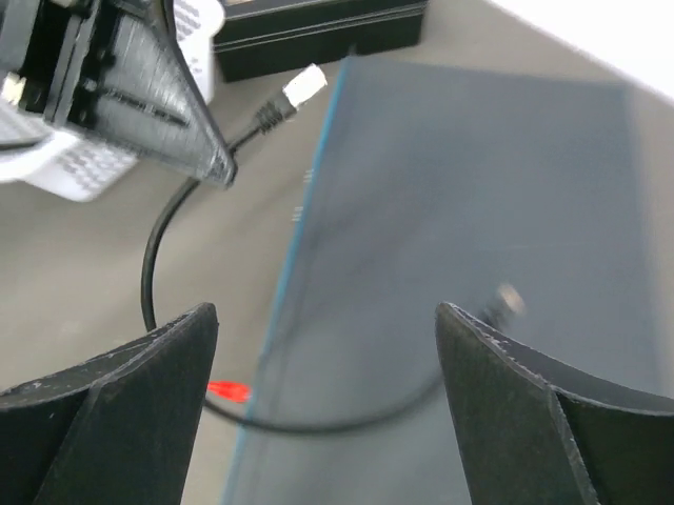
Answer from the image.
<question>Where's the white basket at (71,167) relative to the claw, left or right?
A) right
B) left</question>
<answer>B)</answer>
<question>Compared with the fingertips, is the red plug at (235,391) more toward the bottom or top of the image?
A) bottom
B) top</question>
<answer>A)</answer>
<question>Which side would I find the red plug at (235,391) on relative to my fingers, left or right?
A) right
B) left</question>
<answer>B)</answer>
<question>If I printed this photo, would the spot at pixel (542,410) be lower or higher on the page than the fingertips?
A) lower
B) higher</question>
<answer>A)</answer>
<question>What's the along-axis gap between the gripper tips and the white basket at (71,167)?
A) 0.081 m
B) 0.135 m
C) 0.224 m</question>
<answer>C)</answer>
